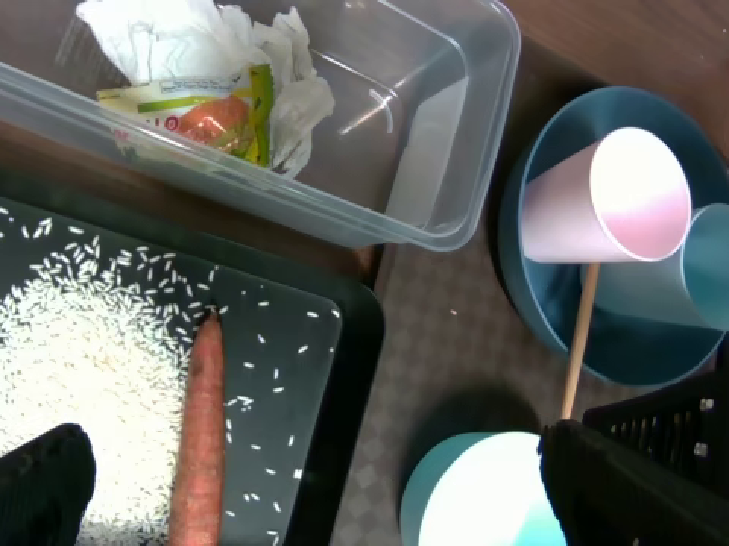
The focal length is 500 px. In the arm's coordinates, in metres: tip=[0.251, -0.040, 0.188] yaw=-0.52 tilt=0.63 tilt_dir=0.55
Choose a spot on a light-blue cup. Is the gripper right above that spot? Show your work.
Light-blue cup: pixel (662, 296)
Going straight down, the gripper lands at: (200, 362)
Gap right in the picture ≈ 0.267 m
Gap up in the picture ≈ 0.039 m
Picture right, in the arm's axes = (cos(yaw), sin(yaw)) = (cos(-0.52), sin(-0.52)) = (0.868, -0.497)
Picture up, in the arm's axes = (-sin(yaw), cos(yaw)) = (0.497, 0.868)
Move = gap right × picture right + gap up × picture up = 0.267 × (0.868, -0.497) + 0.039 × (0.497, 0.868) = (0.251, -0.099) m
Goal = tip + move = (0.251, -0.040) + (0.251, -0.099) = (0.502, -0.139) m
Distance to move = √(0.251² + (-0.099)²) = 0.270 m
Lined up (within 0.02 m)? 0.270 ≥ 0.02, so no
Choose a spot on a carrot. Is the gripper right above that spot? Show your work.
Carrot: pixel (196, 498)
Going straight down, the gripper lands at: (200, 362)
Gap right in the picture ≈ -0.001 m
Gap up in the picture ≈ -0.069 m
Picture right, in the arm's axes = (cos(yaw), sin(yaw)) = (cos(-0.52), sin(-0.52)) = (0.868, -0.497)
Picture up, in the arm's axes = (-sin(yaw), cos(yaw)) = (0.497, 0.868)
Move = gap right × picture right + gap up × picture up = -0.001 × (0.868, -0.497) + (-0.069) × (0.497, 0.868) = (-0.035, -0.059) m
Goal = tip + move = (0.251, -0.040) + (-0.035, -0.059) = (0.216, -0.099) m
Distance to move = √((-0.035)² + (-0.059)²) = 0.069 m
Lined up (within 0.02 m)? 0.069 ≥ 0.02, so no
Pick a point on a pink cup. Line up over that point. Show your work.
Pink cup: pixel (574, 232)
Going straight down, the gripper lands at: (200, 362)
Gap right in the picture ≈ 0.203 m
Gap up in the picture ≈ 0.074 m
Picture right, in the arm's axes = (cos(yaw), sin(yaw)) = (cos(-0.52), sin(-0.52)) = (0.868, -0.497)
Picture up, in the arm's axes = (-sin(yaw), cos(yaw)) = (0.497, 0.868)
Move = gap right × picture right + gap up × picture up = 0.203 × (0.868, -0.497) + 0.074 × (0.497, 0.868) = (0.213, -0.037) m
Goal = tip + move = (0.251, -0.040) + (0.213, -0.037) = (0.464, -0.077) m
Distance to move = √(0.213² + (-0.037)²) = 0.216 m
Lined up before moving (within 0.02 m)? 0.216 ≥ 0.02, so no
